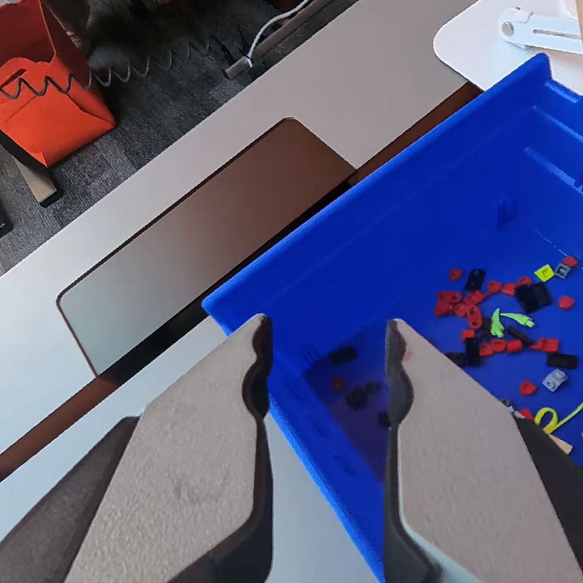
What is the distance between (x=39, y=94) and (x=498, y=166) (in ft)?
4.956

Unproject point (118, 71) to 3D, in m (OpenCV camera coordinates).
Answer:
(-0.608, -0.767, 1.929)

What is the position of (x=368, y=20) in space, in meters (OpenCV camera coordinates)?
(0.075, -0.239, 0.467)

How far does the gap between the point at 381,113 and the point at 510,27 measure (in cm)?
11.2

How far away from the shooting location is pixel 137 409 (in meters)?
0.337

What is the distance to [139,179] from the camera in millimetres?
457

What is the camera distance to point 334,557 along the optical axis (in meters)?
0.247

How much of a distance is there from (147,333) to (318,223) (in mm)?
189

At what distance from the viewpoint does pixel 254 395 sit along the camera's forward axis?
10.1 centimetres

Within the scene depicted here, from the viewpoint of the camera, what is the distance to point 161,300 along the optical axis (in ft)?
1.245

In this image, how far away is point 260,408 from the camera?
0.339ft

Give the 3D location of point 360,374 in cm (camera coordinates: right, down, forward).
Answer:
(4.6, 5.6, 29.5)

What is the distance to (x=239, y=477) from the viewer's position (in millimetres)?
77

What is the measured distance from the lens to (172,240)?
16.05 inches

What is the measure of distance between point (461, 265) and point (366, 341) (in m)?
0.082

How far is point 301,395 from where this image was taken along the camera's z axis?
0.251 meters
